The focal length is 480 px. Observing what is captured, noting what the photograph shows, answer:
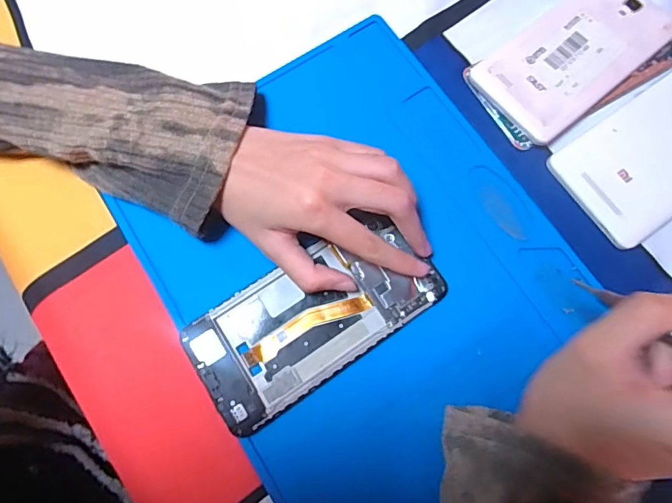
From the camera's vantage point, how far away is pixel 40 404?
1.398 ft

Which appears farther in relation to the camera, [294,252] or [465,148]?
[465,148]

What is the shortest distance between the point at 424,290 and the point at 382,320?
0.03 m

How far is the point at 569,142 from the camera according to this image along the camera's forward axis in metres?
0.32

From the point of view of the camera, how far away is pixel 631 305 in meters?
0.21

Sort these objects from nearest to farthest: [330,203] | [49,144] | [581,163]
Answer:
1. [330,203]
2. [49,144]
3. [581,163]

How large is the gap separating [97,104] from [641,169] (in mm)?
342

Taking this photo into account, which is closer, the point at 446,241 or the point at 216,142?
the point at 216,142

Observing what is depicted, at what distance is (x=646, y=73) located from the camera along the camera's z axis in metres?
0.33

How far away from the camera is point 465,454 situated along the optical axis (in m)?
0.25

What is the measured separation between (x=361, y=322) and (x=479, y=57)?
0.658ft

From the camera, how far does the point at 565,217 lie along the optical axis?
31.1 cm

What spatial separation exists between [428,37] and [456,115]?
6.4 cm

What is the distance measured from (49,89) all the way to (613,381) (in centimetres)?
32.6

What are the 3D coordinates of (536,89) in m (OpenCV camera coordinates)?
(0.135, -0.109, 0.315)

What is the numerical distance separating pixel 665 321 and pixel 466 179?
0.14 meters

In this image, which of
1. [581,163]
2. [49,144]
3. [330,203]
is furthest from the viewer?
[581,163]

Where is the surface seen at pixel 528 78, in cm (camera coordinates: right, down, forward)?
(13.0, -11.7, 31.6)

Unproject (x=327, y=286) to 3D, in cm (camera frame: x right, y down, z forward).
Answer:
(-0.5, 1.9, 28.1)

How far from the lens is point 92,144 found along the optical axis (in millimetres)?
274

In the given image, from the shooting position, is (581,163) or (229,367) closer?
(229,367)

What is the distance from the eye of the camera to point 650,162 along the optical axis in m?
0.31

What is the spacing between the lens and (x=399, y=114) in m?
0.33
